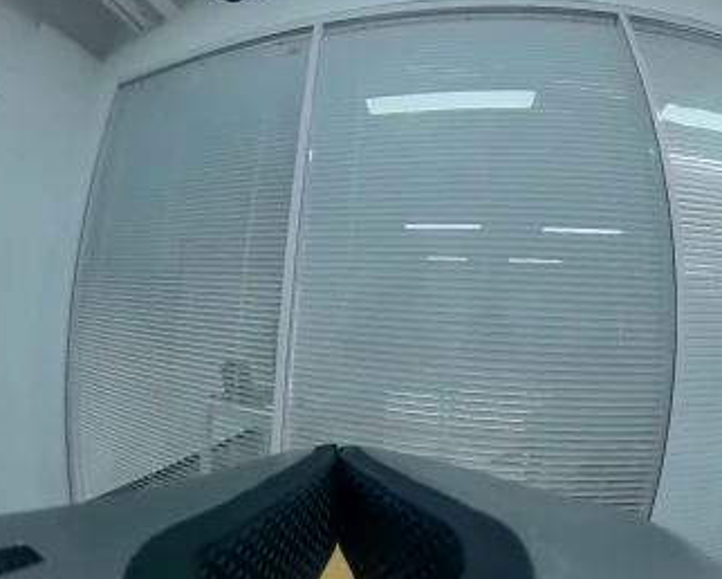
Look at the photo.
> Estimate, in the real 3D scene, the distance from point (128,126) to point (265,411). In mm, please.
1451 mm
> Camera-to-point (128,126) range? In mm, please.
1308 mm
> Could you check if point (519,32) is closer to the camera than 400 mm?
nope
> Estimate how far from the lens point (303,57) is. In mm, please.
1104 mm
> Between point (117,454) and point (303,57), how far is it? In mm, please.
1785 mm
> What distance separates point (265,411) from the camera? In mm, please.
1015 mm
